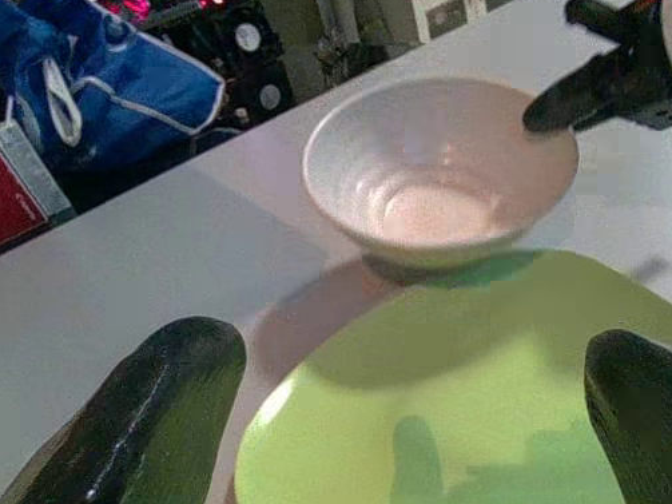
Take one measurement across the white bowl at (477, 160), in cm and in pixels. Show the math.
True size ~ 15.7 cm
Edge pixels: (315, 204), (572, 136)
Size in the image = sqrt((572 - 315)**2 + (204 - 136)**2) = 266 px
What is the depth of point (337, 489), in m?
0.241
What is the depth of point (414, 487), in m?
0.237
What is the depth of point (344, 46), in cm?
95.4
